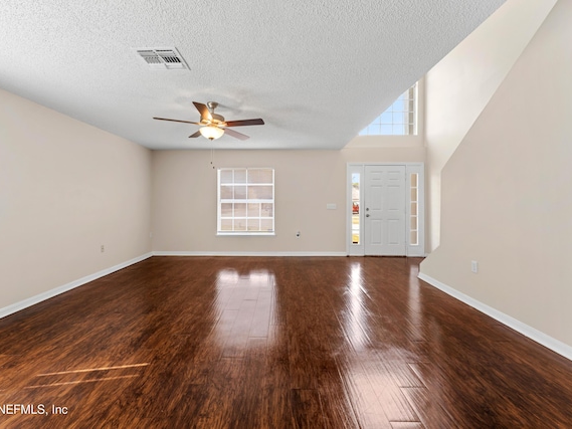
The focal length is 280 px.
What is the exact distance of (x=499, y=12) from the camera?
11.3ft

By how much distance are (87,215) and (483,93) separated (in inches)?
238

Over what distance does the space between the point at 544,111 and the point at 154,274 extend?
514cm

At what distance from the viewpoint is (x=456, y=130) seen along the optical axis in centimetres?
516

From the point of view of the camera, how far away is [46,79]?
2614 millimetres

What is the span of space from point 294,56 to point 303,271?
3361 mm

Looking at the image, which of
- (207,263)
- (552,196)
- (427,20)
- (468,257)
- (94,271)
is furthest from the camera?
(207,263)

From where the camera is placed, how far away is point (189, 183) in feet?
20.1

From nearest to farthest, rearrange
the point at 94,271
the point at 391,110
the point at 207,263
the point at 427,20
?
the point at 427,20
the point at 94,271
the point at 207,263
the point at 391,110

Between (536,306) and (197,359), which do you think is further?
(536,306)

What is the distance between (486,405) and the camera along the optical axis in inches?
62.6

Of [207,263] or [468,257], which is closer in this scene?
[468,257]

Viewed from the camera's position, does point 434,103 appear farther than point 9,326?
Yes

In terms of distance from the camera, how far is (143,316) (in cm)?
278

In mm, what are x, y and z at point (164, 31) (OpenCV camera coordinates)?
(-839, -1258, 1910)

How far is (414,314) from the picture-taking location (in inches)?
115

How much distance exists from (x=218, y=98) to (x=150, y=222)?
4003mm

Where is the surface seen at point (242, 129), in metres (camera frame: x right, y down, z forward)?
(-0.70, -1.37, 4.48)

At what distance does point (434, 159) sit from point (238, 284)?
15.6ft

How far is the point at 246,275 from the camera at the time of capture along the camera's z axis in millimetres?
4449

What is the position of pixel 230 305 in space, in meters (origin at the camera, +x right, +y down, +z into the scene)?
(-0.62, 1.02, 3.11)

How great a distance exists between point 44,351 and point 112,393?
0.97 meters

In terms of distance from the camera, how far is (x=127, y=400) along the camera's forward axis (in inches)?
61.8
